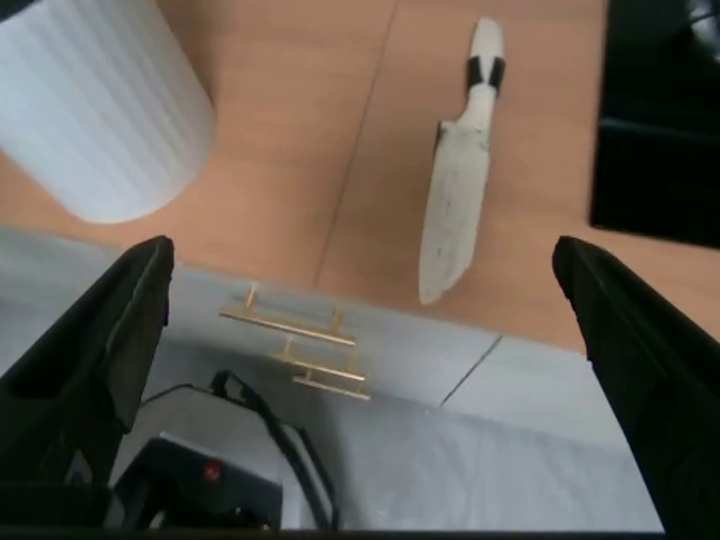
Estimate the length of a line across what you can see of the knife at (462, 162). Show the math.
Real span ≈ 4.5 cm
Edges: (435, 158), (490, 167)
Apparent span = √((490 - 435)² + (167 - 158)²) = 56 px
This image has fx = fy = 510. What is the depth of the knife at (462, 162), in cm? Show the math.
Distance from the camera = focal length × real span / apparent span = 510 × 4.5 / 56 = 41.0 cm
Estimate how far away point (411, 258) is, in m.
0.406
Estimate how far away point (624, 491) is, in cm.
99.3
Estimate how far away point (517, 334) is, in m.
0.379
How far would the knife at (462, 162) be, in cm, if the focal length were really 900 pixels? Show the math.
Distance from the camera = focal length × real span / apparent span = 900 × 4.5 / 56 = 72.3 cm
